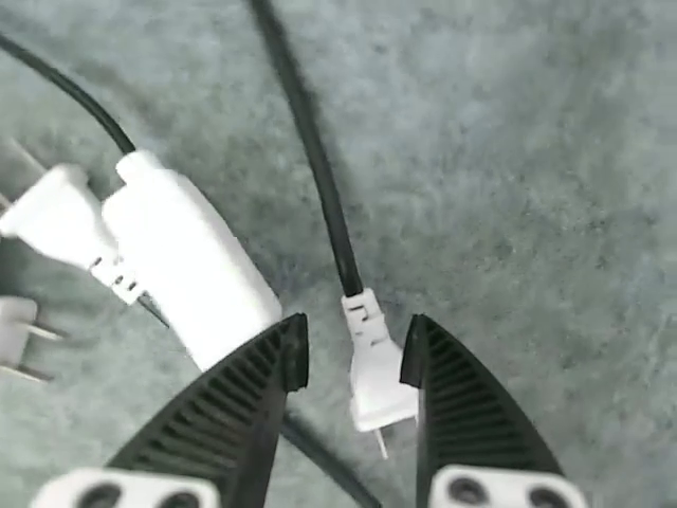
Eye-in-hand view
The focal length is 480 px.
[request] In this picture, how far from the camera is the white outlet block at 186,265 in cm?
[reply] Estimated at 11.4 centimeters.
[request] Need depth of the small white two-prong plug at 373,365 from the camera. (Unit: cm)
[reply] Close to 13.8 centimeters.
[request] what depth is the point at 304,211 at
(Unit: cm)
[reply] Looks like 14.6 centimeters.
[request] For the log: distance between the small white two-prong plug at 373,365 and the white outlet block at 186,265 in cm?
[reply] It's about 6.0 centimeters.
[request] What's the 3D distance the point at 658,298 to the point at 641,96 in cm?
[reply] About 6.5 centimeters apart.
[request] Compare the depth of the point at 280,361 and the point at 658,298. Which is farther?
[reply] That's the point at 658,298.
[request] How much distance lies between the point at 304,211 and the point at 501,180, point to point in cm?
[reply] It's about 6.3 centimeters.
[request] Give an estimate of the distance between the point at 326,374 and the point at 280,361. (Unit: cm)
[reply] ~4.3 centimeters
